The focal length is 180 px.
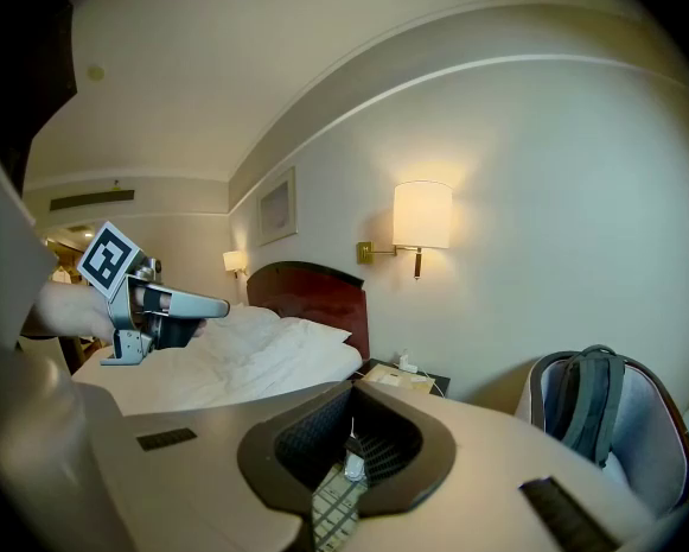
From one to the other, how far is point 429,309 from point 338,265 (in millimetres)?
672

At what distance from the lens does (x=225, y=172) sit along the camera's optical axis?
2.692 m

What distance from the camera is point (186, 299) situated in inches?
6.56

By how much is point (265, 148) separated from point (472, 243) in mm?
2487

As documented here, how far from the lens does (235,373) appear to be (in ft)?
2.409

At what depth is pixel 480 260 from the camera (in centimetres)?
69.6

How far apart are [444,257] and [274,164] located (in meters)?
1.964

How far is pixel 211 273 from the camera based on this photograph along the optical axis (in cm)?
269.4

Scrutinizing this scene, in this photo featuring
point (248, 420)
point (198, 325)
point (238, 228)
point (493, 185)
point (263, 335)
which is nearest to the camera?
point (248, 420)

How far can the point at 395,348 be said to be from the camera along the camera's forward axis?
1.019m

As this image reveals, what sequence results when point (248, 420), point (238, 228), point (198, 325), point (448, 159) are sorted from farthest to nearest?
point (238, 228), point (448, 159), point (198, 325), point (248, 420)

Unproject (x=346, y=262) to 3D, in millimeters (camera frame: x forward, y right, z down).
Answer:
(1208, 16, -89)

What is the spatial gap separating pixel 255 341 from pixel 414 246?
1182 mm

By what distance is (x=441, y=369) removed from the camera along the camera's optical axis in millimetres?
836

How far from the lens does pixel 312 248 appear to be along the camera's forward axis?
1.426m

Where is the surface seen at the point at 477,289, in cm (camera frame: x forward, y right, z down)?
(71.3, 61.6, 5.3)

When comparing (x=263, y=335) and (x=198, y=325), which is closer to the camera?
(x=198, y=325)

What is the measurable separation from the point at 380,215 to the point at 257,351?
1.045 meters

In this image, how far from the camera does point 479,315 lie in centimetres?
70.9

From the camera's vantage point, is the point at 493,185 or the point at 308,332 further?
the point at 308,332

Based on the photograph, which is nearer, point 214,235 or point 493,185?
point 493,185

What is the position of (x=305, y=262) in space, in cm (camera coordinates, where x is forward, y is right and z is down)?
(148.6, -32.8, -11.1)

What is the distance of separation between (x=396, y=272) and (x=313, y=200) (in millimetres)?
890
